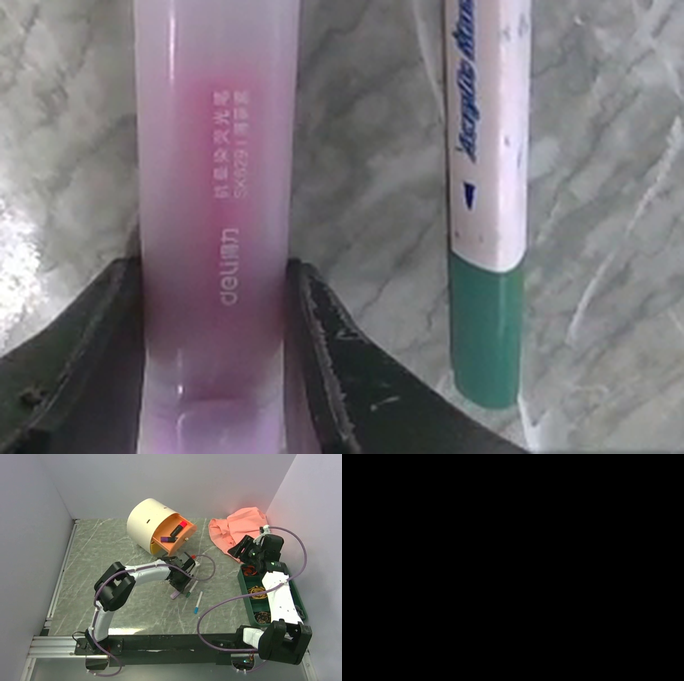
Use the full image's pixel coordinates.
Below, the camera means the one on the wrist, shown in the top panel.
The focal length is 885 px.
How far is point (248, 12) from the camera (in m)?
0.12
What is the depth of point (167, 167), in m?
0.13
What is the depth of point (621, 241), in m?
0.16
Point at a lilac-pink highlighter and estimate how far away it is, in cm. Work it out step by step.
Location: (215, 171)
Endpoints: (143, 259), (287, 259)
Span in the image = 287 − 143 = 144 px
Physical span ≈ 2.3 cm
Depth = focal length × physical span / span in the image = 885 × 2.3 / 144 = 14.1 cm
